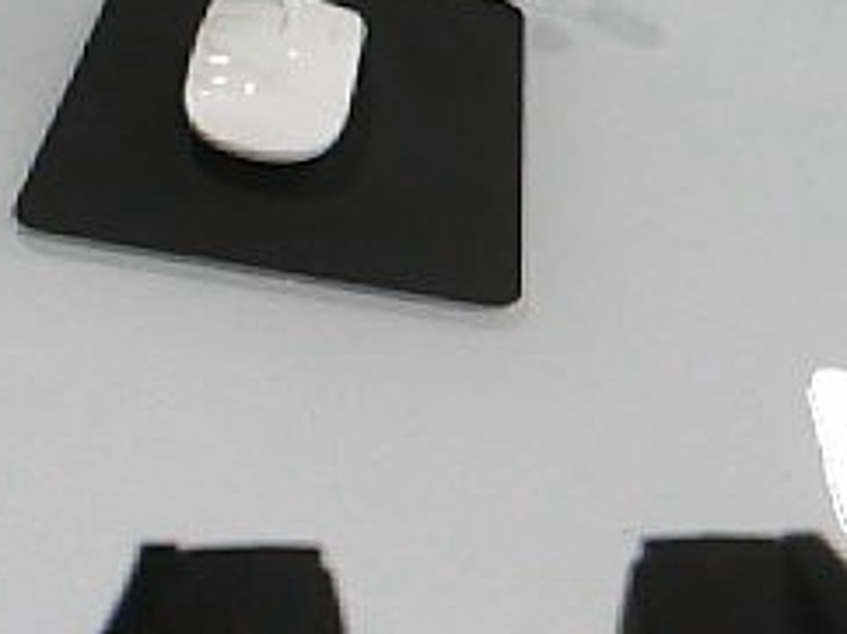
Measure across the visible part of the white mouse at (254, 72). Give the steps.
True size ≈ 5.7 cm
Endpoints: (190, 58), (350, 93)
Apparent size = √((350 − 190)² + (93 − 58)²) = 164 px
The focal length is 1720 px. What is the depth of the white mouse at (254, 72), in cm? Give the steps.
Depth = focal length × true size / apparent size = 1720 × 5.7 / 164 = 59.8 cm
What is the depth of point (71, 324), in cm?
50.9
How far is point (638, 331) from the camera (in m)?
0.56
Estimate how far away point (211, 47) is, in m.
0.60
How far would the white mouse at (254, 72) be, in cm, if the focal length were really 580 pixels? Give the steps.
Depth = focal length × true size / apparent size = 580 × 5.7 / 164 = 20.2 cm
